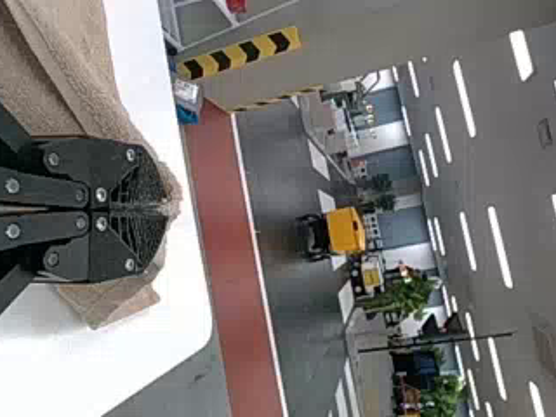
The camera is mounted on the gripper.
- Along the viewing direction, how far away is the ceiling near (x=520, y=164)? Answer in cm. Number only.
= 423
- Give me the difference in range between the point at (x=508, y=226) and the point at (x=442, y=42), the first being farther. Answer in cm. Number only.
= 263
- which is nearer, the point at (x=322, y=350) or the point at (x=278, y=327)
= point at (x=278, y=327)
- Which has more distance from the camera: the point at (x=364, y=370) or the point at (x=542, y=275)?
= point at (x=364, y=370)
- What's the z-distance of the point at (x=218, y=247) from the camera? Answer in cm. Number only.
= 247
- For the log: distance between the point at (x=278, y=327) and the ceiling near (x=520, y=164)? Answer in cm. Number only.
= 334
